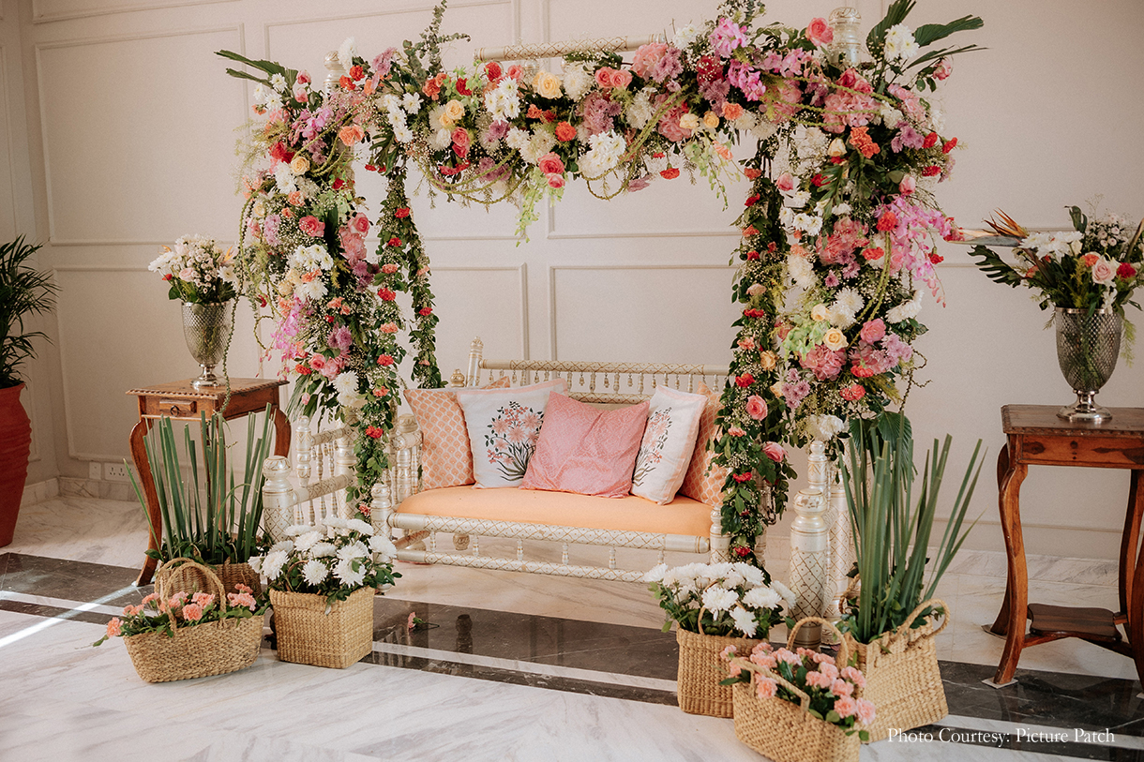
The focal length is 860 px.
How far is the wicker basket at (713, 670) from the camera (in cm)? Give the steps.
Opposite edges: (719, 635), (719, 717)
Physical size: about 27.1 cm
Apparent size = 717 - 635 = 82 px
Distance from the camera = focal length * physical size / apparent size = 860 * 27.1 / 82 = 284.2 cm
